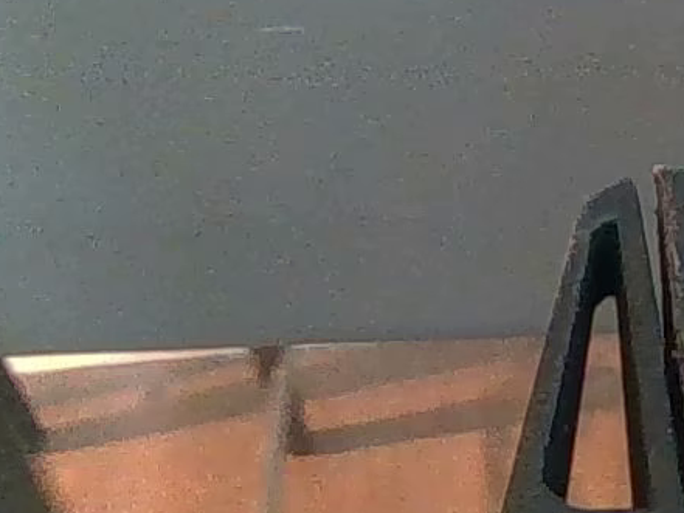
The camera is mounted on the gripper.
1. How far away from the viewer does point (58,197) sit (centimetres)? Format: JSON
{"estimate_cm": 29}
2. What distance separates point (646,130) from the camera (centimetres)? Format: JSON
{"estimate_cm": 25}
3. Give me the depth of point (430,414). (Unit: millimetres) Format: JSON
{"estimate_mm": 987}
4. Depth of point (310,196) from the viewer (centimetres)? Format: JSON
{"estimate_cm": 28}
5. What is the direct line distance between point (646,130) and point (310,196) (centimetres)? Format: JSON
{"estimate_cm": 9}
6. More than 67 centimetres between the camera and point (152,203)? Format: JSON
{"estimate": false}
